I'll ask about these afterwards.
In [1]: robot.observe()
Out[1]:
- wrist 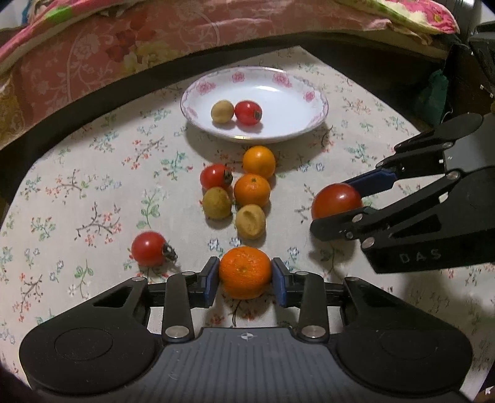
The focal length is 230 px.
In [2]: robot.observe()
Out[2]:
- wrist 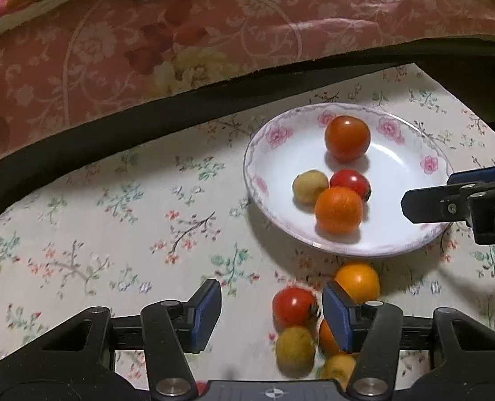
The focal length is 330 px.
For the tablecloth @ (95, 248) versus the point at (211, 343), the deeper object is the tablecloth @ (95, 248).
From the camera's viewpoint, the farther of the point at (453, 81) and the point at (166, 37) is the point at (453, 81).
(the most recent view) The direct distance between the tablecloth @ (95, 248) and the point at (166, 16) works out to 9 inches.
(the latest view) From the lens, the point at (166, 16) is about 11 inches away.
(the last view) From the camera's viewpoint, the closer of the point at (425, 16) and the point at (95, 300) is the point at (95, 300).
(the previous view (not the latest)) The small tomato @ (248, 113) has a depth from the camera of 10 inches.
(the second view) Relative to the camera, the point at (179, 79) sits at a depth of 12 inches.
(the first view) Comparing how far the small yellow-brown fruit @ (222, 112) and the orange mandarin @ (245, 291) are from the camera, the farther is the small yellow-brown fruit.
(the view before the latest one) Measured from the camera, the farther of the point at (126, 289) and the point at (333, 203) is the point at (333, 203).
